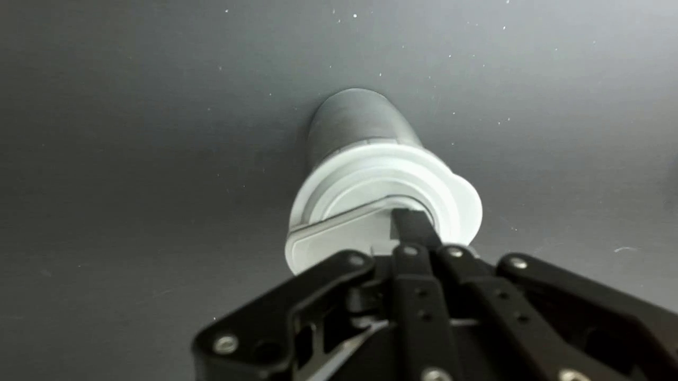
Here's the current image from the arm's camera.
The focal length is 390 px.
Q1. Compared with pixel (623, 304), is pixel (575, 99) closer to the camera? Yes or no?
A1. No.

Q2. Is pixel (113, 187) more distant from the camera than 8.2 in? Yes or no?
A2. Yes.

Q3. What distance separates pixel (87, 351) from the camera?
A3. 19.8 in.

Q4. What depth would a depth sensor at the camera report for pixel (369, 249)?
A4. 7.3 in.

